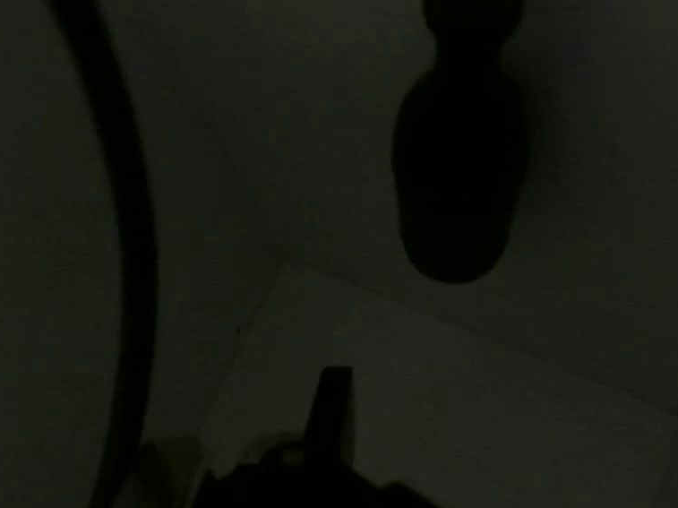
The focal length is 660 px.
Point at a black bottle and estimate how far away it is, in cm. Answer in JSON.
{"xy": [459, 171], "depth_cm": 16.0}
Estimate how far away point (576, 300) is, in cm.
26.6
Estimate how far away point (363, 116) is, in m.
0.20
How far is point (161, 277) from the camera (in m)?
0.27
